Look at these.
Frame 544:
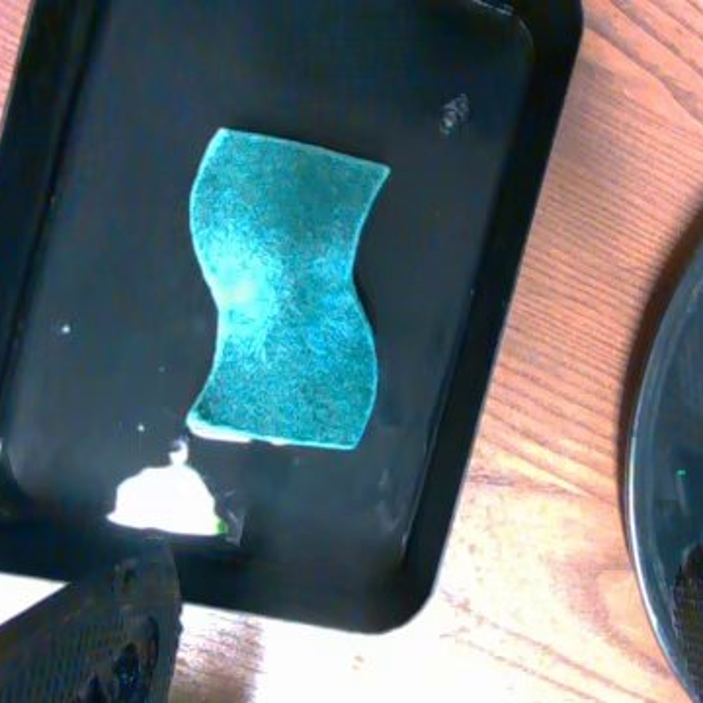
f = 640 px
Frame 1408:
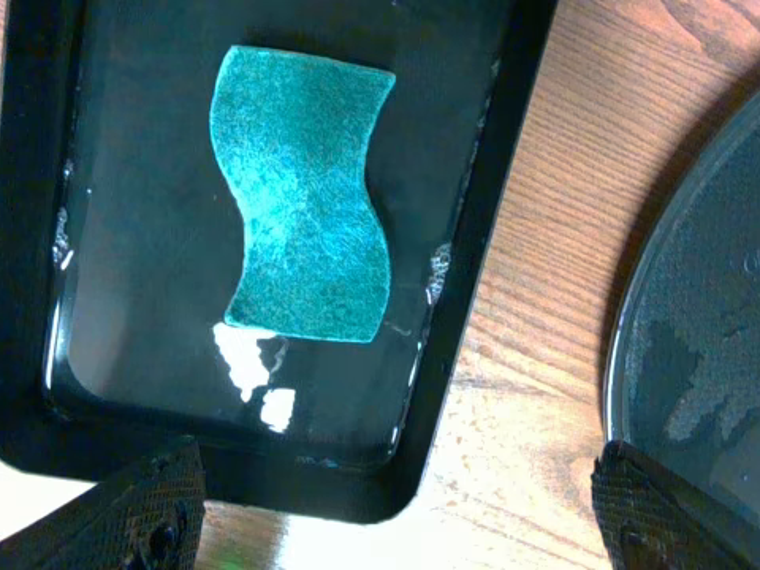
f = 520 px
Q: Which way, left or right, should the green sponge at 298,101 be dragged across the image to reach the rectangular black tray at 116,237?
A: left
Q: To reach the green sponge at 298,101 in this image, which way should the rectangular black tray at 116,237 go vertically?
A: up
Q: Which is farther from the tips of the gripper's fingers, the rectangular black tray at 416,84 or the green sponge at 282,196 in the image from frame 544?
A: rectangular black tray
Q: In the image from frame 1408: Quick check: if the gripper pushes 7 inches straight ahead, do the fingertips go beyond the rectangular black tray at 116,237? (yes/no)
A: yes
